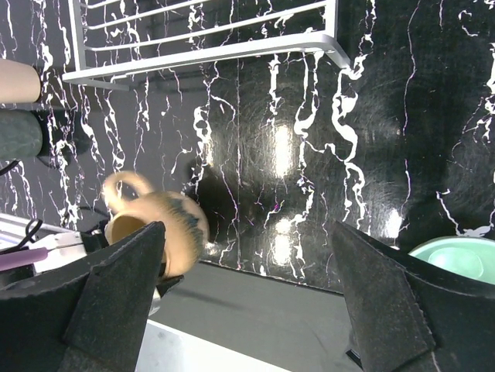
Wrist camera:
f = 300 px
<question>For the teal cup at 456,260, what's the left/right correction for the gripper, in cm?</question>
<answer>18.6 to the right</answer>
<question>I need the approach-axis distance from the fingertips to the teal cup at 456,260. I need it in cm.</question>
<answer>4.2</answer>
